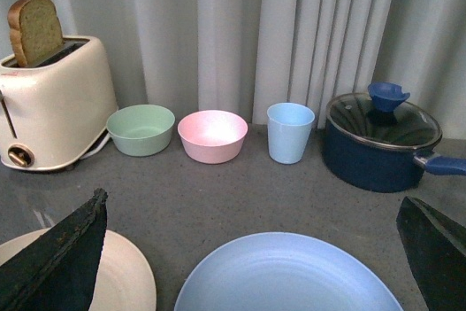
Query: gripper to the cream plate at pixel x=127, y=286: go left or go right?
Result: left
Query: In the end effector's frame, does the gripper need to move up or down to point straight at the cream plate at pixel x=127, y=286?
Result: down
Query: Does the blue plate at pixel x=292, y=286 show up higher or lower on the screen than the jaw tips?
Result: lower
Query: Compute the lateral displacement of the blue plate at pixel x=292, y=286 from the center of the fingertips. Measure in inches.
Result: right 2.7 inches
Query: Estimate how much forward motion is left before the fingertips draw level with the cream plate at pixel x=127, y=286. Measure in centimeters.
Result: 15.8 centimeters
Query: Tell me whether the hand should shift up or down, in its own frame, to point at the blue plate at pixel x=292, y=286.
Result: down
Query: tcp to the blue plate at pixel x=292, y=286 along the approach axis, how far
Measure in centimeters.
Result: 16.9 centimeters
